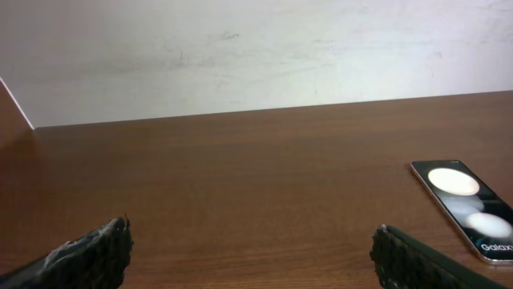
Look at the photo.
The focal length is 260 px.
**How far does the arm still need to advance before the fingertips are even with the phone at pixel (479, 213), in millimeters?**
roughly 162 mm

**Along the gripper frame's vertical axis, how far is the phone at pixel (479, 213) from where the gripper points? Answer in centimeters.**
down: 12.9 cm

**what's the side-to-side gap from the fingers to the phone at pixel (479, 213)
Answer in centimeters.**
right: 25.7 cm

